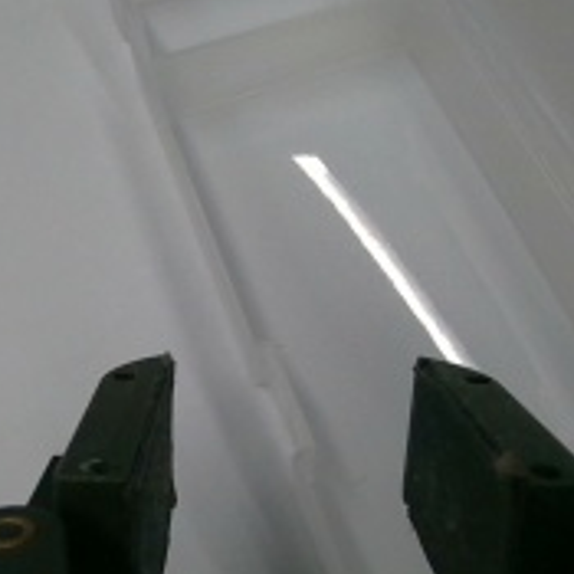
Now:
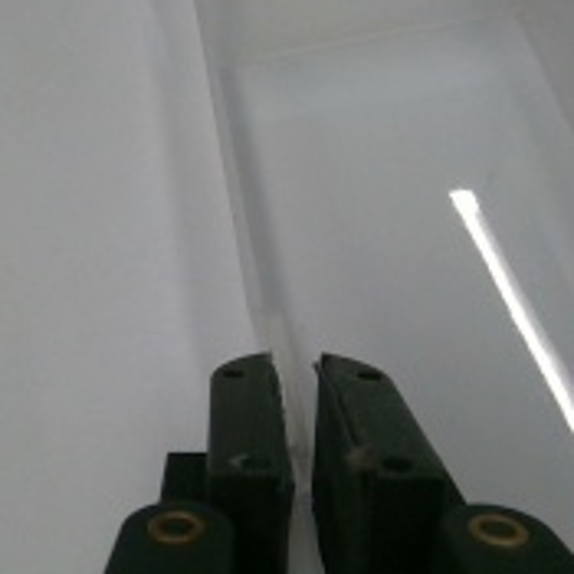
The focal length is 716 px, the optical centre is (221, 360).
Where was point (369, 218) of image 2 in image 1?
out of view
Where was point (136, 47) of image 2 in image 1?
out of view
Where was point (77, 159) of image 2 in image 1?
out of view
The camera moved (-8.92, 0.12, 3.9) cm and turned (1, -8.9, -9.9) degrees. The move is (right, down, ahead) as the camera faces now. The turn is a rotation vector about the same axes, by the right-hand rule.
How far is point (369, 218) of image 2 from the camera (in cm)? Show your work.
Same point in image 1: out of view, so can't triangulate
Depth by eye ~ 13.8 cm
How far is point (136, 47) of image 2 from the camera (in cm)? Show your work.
Same point in image 1: out of view, so can't triangulate
Depth by eye ~ 16.5 cm
